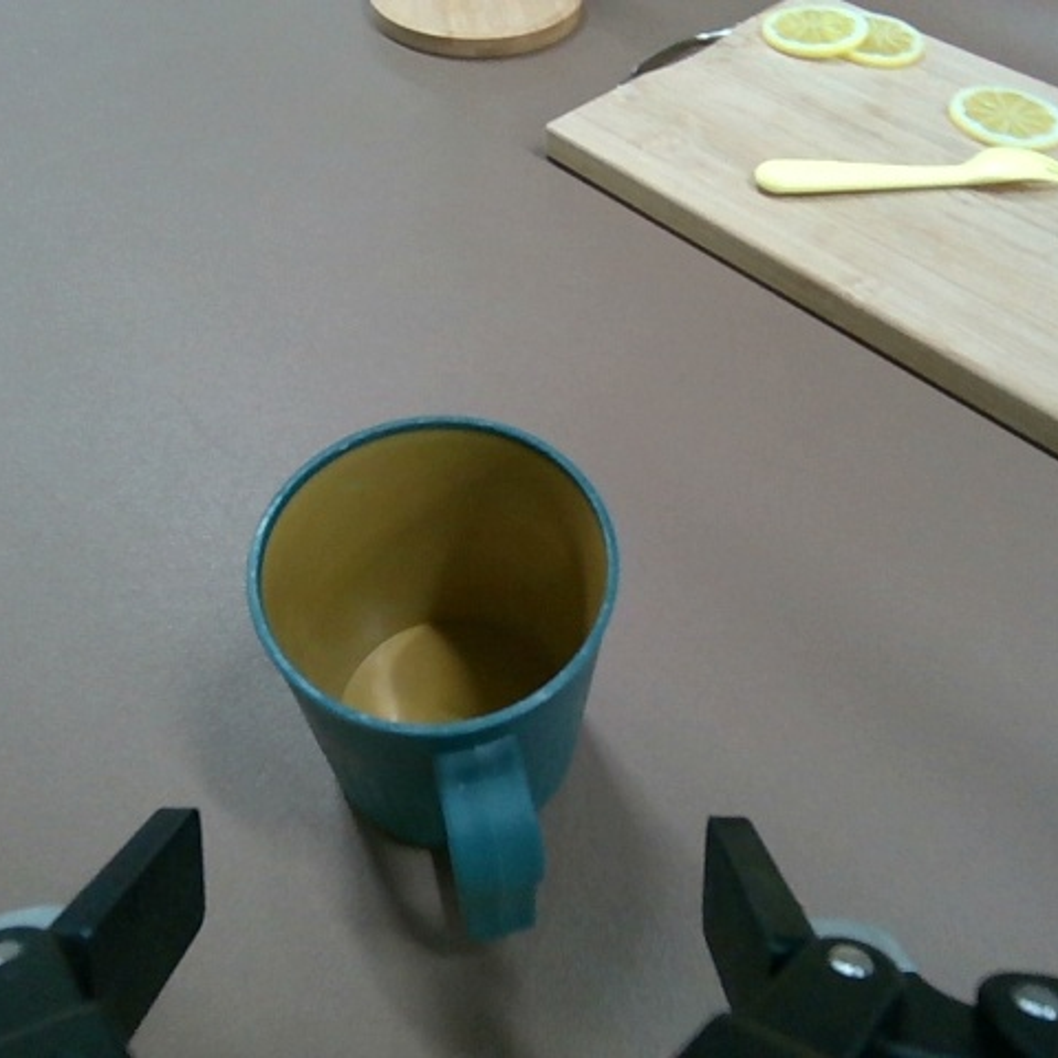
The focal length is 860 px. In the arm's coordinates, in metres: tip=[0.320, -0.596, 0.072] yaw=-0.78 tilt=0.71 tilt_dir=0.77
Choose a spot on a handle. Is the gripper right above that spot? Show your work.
Handle: pixel (490, 814)
Where the gripper would land: (456, 865)
Offset right in the image ~ 0.007 m
Offset up in the image ~ 0.008 m
Image right, in the arm's axes = (cos(yaw), sin(yaw)) = (cos(-0.78), sin(-0.78)) = (0.711, -0.703)
Image up, in the arm's axes = (-sin(yaw), cos(yaw)) = (0.703, 0.711)
Move = offset right * image right + offset up * image up = 0.007 * (0.711, -0.703) + 0.008 * (0.703, 0.711) = (0.011, 0.001) m
Goal = tip + move = (0.320, -0.596) + (0.011, 0.001) = (0.331, -0.595) m
Distance to move = sqrt(0.011**2 + 0.001**2) = 0.011 m
Lined up (within 0.02 m)? 0.011 < 0.02, so yes
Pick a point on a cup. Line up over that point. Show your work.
Cup: pixel (437, 560)
Where the gripper would land: (456, 865)
Offset right in the image ~ -0.009 m
Offset up in the image ~ 0.100 m
Image right, in the arm's axes = (cos(yaw), sin(yaw)) = (cos(-0.78), sin(-0.78)) = (0.711, -0.703)
Image up, in the arm's axes = (-sin(yaw), cos(yaw)) = (0.703, 0.711)
Move = offset right * image right + offset up * image up = -0.009 * (0.711, -0.703) + 0.100 * (0.703, 0.711) = (0.064, 0.077) m
Goal = tip + move = (0.320, -0.596) + (0.064, 0.077) = (0.384, -0.519) m
Distance to move = sqrt(0.064**2 + 0.077**2) = 0.100 m
Lined up to begin with (within 0.02 m)? 0.100 >= 0.02, so no
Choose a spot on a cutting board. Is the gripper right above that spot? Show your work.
Cutting board: pixel (1043, 303)
Where the gripper would land: (456, 865)
Offset right in the image ~ 0.244 m
Offset up in the image ~ 0.244 m
Image right, in the arm's axes = (cos(yaw), sin(yaw)) = (cos(-0.78), sin(-0.78)) = (0.711, -0.703)
Image up, in the arm's axes = (-sin(yaw), cos(yaw)) = (0.703, 0.711)
Move = offset right * image right + offset up * image up = 0.244 * (0.711, -0.703) + 0.244 * (0.703, 0.711) = (0.345, 0.002) m
Goal = tip + move = (0.320, -0.596) + (0.345, 0.002) = (0.665, -0.594) m
Distance to move = sqrt(0.345**2 + 0.002**2) = 0.345 m
Lined up (within 0.02 m)? 0.345 >= 0.02, so no
